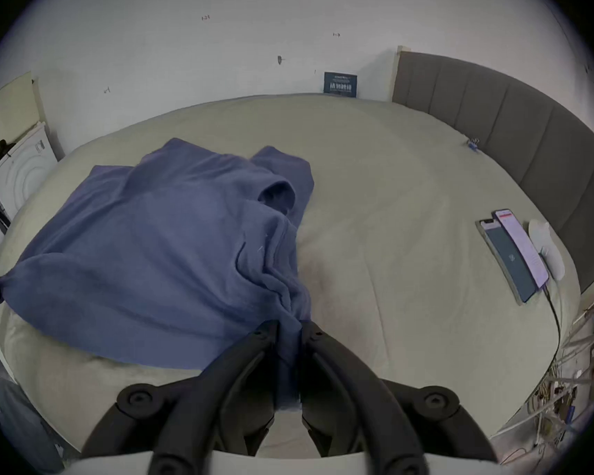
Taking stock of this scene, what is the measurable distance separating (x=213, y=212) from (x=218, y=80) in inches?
37.29

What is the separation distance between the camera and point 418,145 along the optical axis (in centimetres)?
35.3

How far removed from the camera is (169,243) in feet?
0.540

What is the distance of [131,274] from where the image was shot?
0.479 ft

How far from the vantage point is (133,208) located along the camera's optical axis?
0.195m

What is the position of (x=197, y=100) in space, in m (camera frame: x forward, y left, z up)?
(0.749, 0.498, 0.694)

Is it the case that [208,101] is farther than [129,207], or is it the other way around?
[208,101]

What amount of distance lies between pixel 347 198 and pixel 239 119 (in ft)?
1.344

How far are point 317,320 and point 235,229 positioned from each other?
0.104 metres

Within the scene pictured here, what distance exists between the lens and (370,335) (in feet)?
0.450

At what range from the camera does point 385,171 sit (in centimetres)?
27.4

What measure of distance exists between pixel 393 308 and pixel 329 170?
0.653ft

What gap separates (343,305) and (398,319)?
0.169 feet

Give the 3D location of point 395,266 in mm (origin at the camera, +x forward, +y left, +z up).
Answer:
(175, -95, -28)

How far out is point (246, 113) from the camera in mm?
495

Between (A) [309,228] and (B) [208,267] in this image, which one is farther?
(A) [309,228]

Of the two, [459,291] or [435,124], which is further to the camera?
[435,124]

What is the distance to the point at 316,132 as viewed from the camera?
1.206 feet

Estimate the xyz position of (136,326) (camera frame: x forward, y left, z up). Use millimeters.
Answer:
(119, 136, -76)

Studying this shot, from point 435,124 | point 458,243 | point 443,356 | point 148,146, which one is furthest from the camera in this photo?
point 435,124

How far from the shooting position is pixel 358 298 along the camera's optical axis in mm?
156

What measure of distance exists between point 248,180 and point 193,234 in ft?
0.249

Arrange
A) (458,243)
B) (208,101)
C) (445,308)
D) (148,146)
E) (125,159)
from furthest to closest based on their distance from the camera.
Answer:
(208,101)
(148,146)
(125,159)
(458,243)
(445,308)
